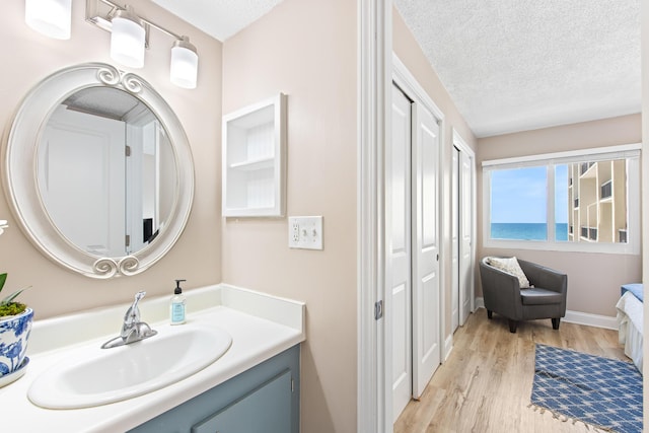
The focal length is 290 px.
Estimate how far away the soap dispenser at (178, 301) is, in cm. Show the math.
Edges: (178, 279), (177, 325)
Actual size ≈ 20.1 cm
Size in the image = √((178 − 177)² + (325 − 279)²) = 46 px
Depth = focal length × actual size ÷ size in the image = 290 × 20.1 ÷ 46 = 126.7 cm
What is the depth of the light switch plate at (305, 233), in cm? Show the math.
Edges: (288, 233), (323, 233)
Actual size ≈ 14.4 cm
Size in the image = 323 − 288 = 35 px
Depth = focal length × actual size ÷ size in the image = 290 × 14.4 ÷ 35 = 119.3 cm
